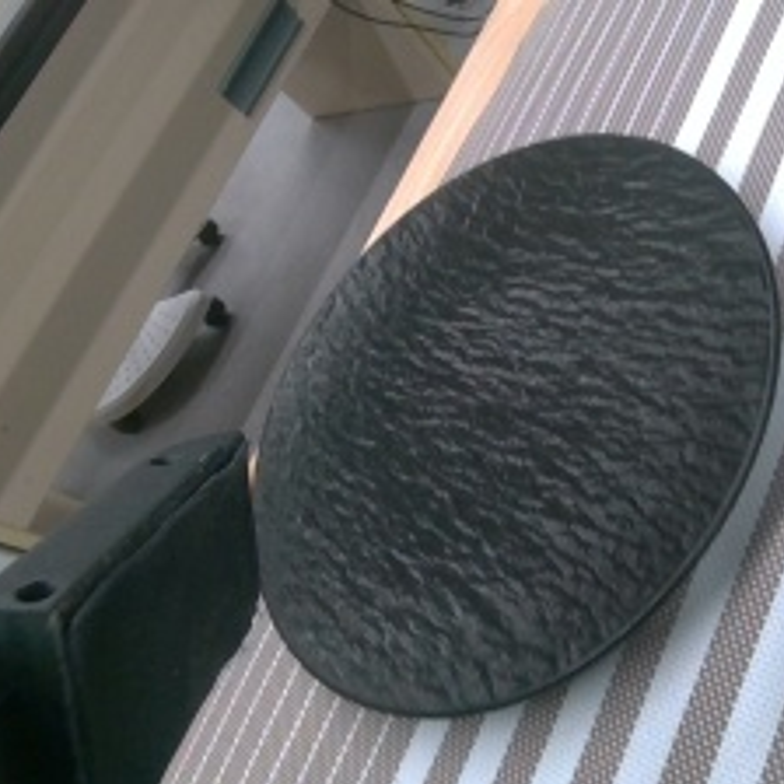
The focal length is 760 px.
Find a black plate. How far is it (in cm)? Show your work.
Location: (519, 414)
Endpoints: (292, 647), (737, 202)
Apparent size = sqrt((737 - 292)**2 + (647 - 202)**2) = 629 px
True size ~ 19.7 cm
Depth = focal length * true size / apparent size = 760 * 19.7 / 629 = 23.8 cm
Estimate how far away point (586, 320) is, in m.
0.255
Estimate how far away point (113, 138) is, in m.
1.171
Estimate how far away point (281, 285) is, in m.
1.687
